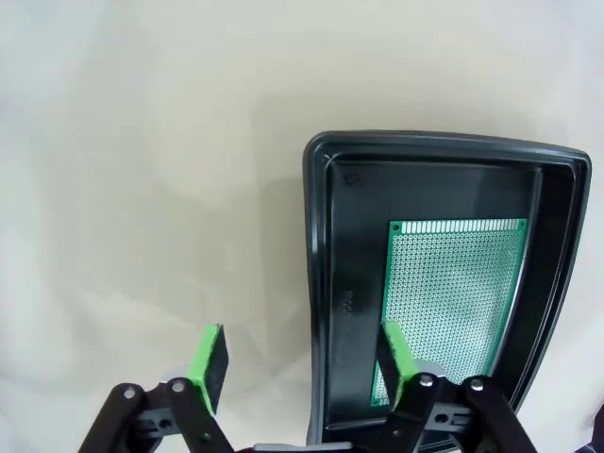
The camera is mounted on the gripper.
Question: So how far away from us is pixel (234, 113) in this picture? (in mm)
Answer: The depth is 135 mm.

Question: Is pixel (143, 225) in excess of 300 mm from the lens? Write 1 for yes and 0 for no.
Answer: 0

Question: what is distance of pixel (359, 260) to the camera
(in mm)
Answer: The depth is 157 mm.

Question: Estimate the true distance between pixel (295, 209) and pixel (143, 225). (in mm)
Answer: The distance is about 72 mm.

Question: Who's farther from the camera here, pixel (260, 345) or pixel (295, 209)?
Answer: pixel (260, 345)

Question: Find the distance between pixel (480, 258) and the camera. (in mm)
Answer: 161 mm from the camera.

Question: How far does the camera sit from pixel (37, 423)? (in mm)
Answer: It's 204 mm away.

